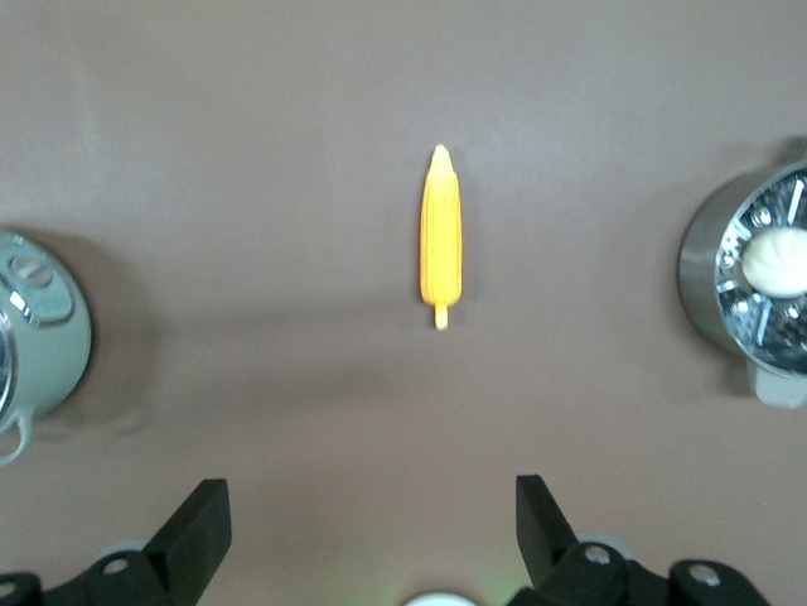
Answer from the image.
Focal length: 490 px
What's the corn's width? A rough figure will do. approx. 49 mm
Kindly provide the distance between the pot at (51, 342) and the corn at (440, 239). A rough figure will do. approx. 453 mm
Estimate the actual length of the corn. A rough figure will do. approx. 218 mm
